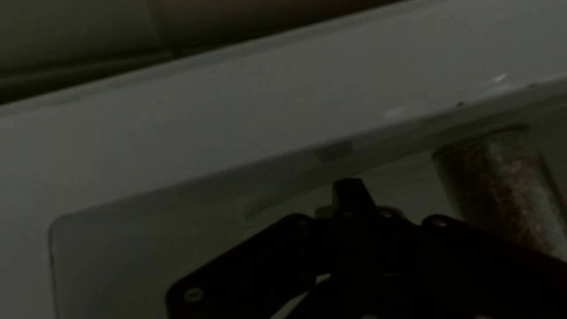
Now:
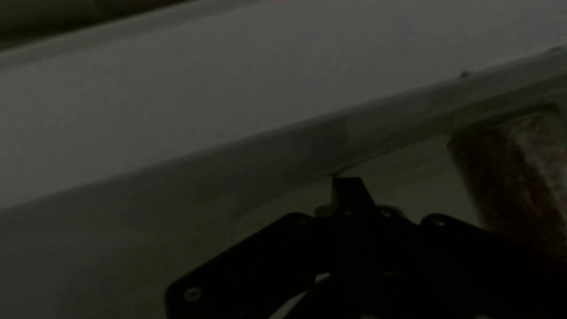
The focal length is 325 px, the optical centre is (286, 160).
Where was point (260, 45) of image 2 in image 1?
[292, 78]
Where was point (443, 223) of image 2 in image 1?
on the gripper
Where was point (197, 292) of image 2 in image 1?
on the gripper
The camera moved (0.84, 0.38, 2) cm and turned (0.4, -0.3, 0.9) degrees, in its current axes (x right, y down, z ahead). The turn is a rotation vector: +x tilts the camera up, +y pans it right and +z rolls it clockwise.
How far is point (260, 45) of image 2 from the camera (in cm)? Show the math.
Same point in image 1: (292, 78)
Lens distortion: small
With the camera's turn undone = (292, 78) rotated by (-0.4, 0.3, -0.9) degrees = (292, 80)
Parallax in y = 80 - 45 = 35 px
Pixels from centre = 80 - 160 = -80 px
Depth = (focal length * move down - pixels from centre * move ahead) / parallax = (325 * 0.38 - (-80) * 2) / 35 = (123.5 - (-160)) / 35 = 283.5 / 35 = 8.1 cm
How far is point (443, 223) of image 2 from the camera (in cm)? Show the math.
Same point in image 1: it moves with the camera, so can't triangulate
Estimated depth ~ 11.7 cm
